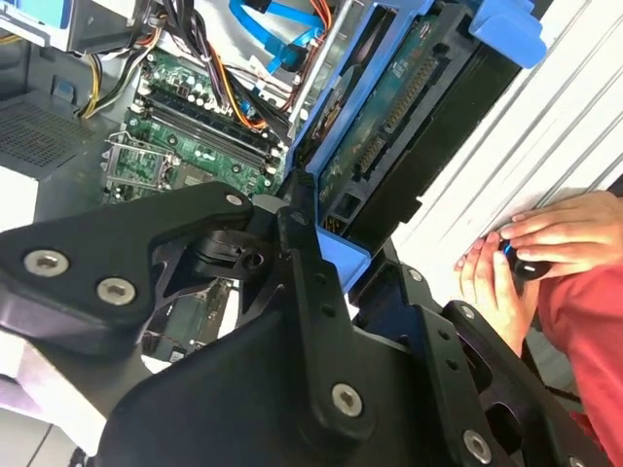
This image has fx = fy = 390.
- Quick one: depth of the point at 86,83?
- Looks like 15.8 in.
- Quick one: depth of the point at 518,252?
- Looks like 18.1 in.
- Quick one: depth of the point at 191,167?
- Looks like 17.3 in.
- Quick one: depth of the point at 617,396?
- Looks like 22.5 in.
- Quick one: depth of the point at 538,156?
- Looks like 17.7 in.
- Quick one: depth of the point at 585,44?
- Looks like 15.2 in.
